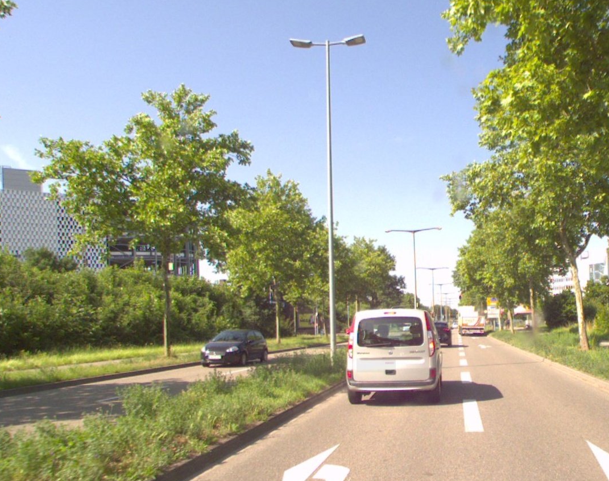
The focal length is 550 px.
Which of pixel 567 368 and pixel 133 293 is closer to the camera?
pixel 567 368

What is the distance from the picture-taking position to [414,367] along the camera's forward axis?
29.9ft

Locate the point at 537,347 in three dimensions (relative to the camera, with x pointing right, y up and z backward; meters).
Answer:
(9.69, -4.30, -21.30)

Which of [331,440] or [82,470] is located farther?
[331,440]

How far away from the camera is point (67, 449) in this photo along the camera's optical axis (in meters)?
5.31

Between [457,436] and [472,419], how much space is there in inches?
52.8

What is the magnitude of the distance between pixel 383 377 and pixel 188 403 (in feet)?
10.5

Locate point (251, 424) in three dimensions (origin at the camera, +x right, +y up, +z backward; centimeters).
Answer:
(-70, -254, -774)

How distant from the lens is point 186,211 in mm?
24191

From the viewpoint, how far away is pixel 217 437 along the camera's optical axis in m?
6.81

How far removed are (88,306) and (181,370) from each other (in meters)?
21.6

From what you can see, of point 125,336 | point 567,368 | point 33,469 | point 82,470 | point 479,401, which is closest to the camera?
point 82,470

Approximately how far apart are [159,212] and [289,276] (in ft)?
67.0

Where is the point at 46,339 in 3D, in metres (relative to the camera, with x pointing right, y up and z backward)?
(-14.49, -5.90, -35.59)

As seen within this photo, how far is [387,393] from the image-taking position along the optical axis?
9118 mm

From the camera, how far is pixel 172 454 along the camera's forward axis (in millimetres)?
5798

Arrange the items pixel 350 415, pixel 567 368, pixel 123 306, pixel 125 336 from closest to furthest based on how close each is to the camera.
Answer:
pixel 350 415, pixel 567 368, pixel 125 336, pixel 123 306

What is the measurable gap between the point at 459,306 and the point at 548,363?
5527 cm

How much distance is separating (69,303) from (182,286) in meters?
23.3

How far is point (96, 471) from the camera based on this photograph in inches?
191

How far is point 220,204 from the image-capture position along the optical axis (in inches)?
1001

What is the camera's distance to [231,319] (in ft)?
203

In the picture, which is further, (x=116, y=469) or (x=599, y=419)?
(x=599, y=419)
